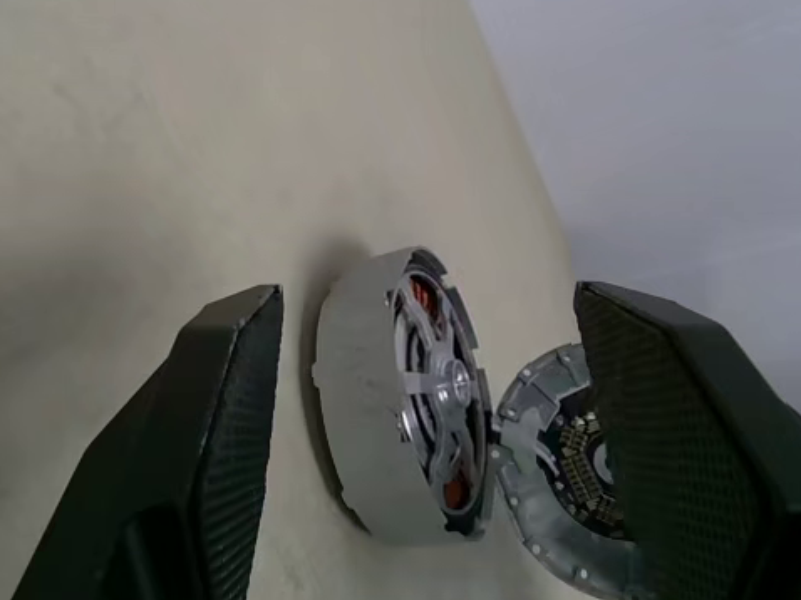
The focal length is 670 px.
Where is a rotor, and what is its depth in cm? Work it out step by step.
Location: (436, 382)
Opposite edges: (373, 257), (434, 542)
Apparent size = √((434 − 373)² + (542 − 257)²) = 291 px
Physical size ≈ 8.7 cm
Distance from the camera = focal length × physical size / apparent size = 670 × 8.7 / 291 = 20.0 cm
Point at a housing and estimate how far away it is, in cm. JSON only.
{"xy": [399, 419], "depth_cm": 17.7}
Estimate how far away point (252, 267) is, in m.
0.179
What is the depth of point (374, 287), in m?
0.201
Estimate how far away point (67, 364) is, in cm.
11.4
